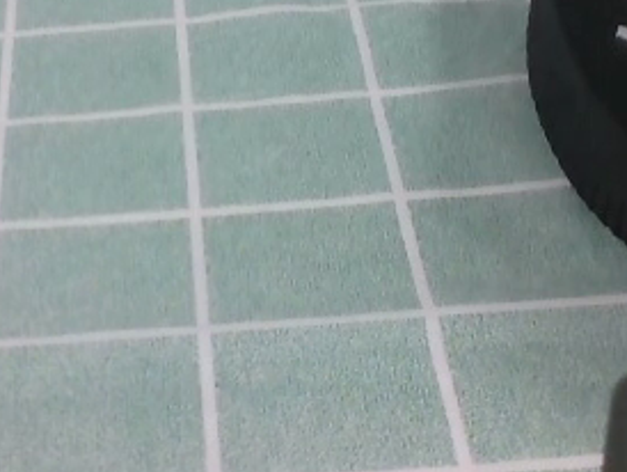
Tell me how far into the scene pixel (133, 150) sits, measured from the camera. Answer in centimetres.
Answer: 33.6 cm
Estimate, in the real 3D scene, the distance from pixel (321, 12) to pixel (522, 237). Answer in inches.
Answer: 3.9 in
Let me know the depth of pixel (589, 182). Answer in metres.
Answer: 0.314 m
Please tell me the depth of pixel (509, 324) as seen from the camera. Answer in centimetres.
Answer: 29.4 cm
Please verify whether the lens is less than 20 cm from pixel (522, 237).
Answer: no
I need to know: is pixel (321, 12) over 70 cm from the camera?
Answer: no
